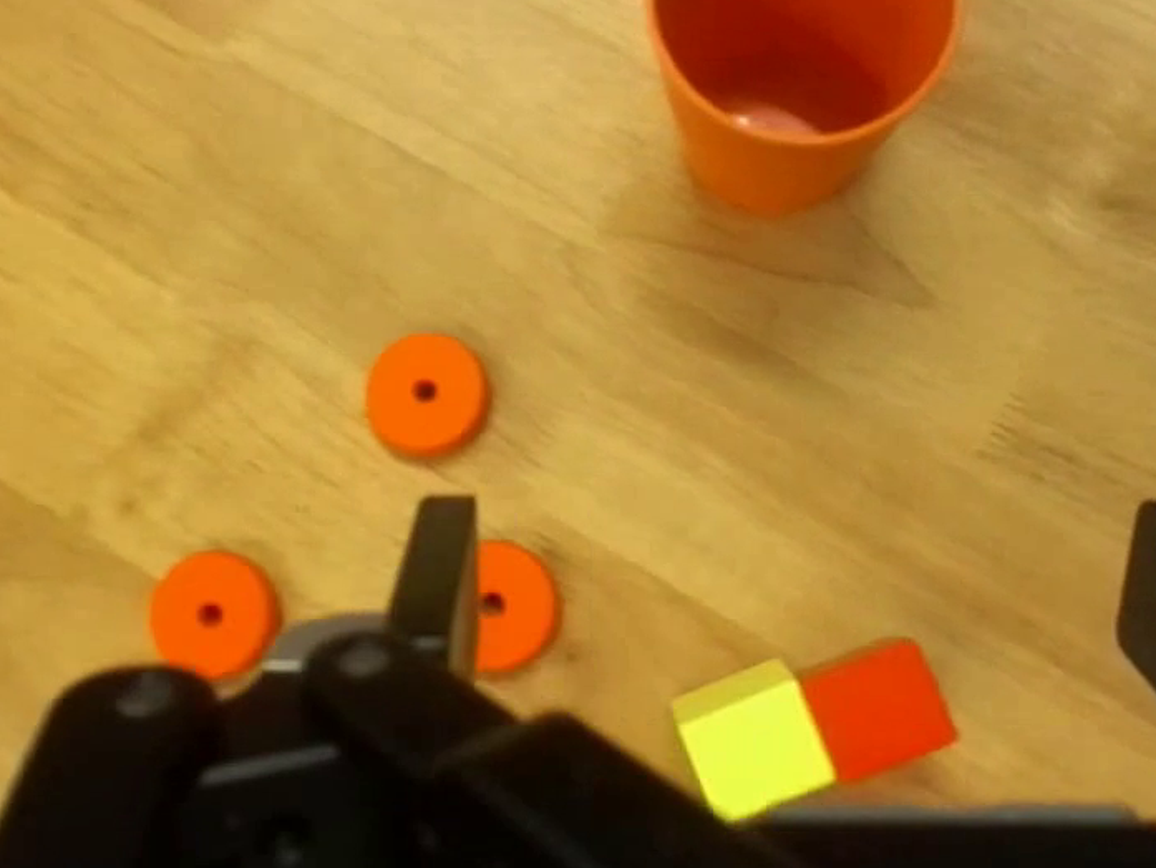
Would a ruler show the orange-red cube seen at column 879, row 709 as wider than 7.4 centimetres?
no
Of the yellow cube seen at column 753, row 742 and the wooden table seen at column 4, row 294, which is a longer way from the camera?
The wooden table lies farther out.
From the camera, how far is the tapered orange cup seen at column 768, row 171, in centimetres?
The tapered orange cup seen at column 768, row 171 sits about 31.6 centimetres away.
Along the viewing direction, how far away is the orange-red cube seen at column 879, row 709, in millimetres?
Somewhere near 319 millimetres.
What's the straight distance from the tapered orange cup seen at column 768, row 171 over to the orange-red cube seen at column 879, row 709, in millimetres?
Estimated: 143 millimetres.
